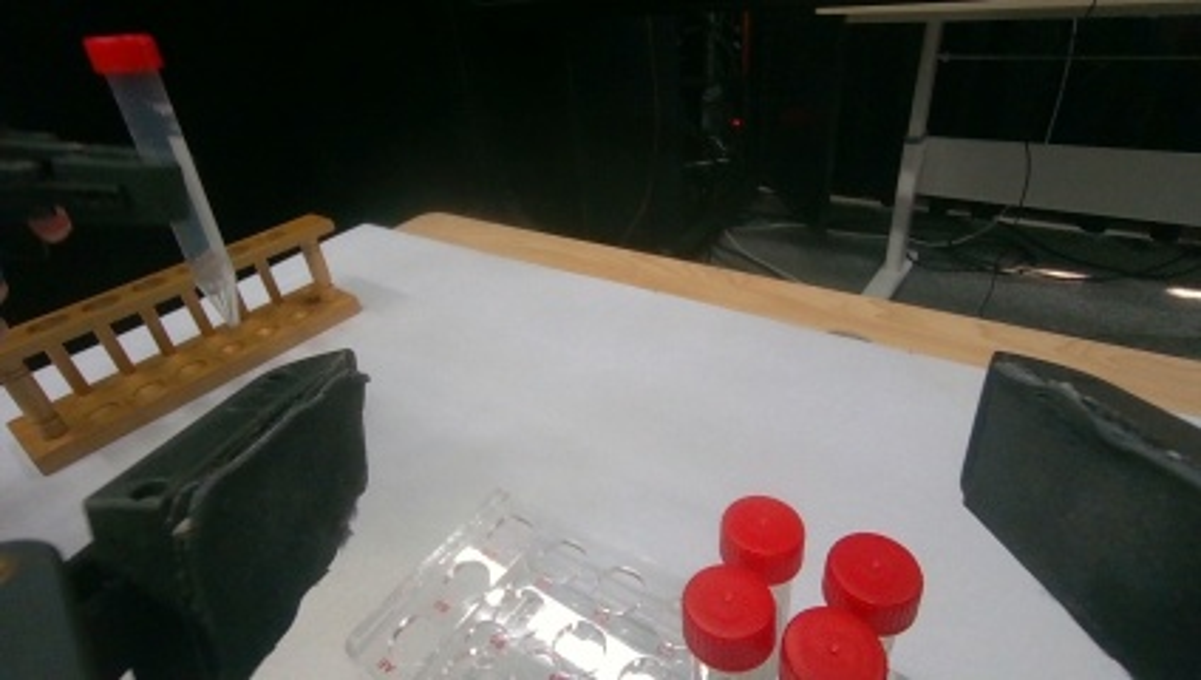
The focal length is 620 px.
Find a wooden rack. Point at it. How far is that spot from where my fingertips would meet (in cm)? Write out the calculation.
Where the fingertips would meet: at (648, 374), depth ≈ 11.2 cm
Wooden rack: at (69, 426), depth ≈ 40.9 cm
Ahead = object depth - fingertip depth = 40.9 - 11.2 = 29.7 cm
Right of the fingertips ≈ -36.4 cm
Down from the fingertips ≈ 5.2 cm
Total distance = sqrt(ahead^2 + right^2 + down^2) = sqrt(29.7^2 + (-36.4)^2 + 5.2^2) = 47.3 cm
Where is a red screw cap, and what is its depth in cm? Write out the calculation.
Pixel: (726, 593)
Edge pixels: (684, 617), (774, 617)
Size in pixels = 774 - 684 = 90 px
Actual size ≈ 1.9 cm
Depth = focal length * actual size / size in pixels = 620 * 1.9 / 90 = 13.1 cm
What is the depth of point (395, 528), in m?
0.328
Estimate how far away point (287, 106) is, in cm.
128.9
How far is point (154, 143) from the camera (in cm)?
24.2
